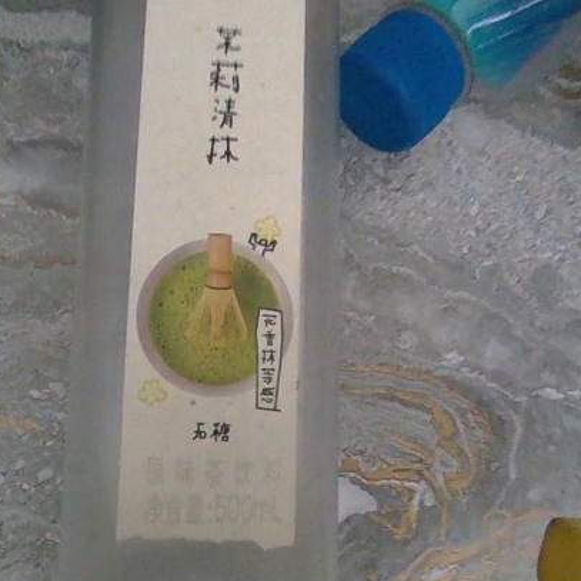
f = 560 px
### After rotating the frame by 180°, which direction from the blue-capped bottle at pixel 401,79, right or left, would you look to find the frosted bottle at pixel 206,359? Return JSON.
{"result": "right"}

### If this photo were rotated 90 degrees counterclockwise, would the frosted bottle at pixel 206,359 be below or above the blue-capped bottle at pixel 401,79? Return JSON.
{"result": "below"}

